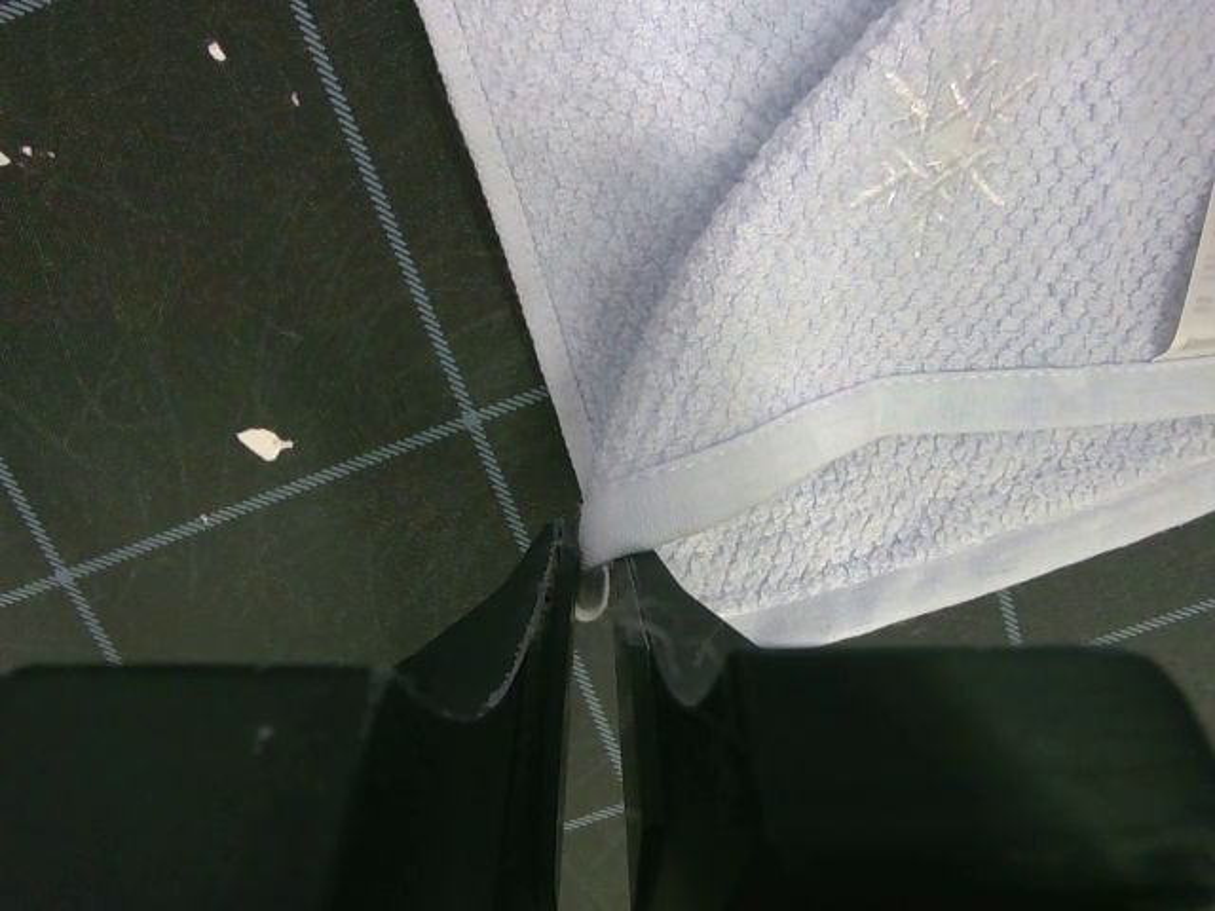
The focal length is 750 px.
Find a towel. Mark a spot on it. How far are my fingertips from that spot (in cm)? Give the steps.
Where the fingertips would meet: pixel (592, 551), depth ~ 14.9 cm
Towel: pixel (849, 257), depth ~ 15.2 cm
Ahead = object depth - fingertip depth = 15.2 - 14.9 = 0.3 cm
Right of the fingertips ~ 5.2 cm
Down from the fingertips ~ -6.0 cm
Straight-line distance = sqrt(ahead**2 + right**2 + down**2) = sqrt(0.3**2 + 5.2**2 + (-6.0)**2) = 7.9 cm
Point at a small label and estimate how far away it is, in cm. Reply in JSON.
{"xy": [1187, 336], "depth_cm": 16.0}
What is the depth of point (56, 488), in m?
0.169
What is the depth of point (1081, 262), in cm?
15.6
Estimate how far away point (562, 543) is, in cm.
13.8
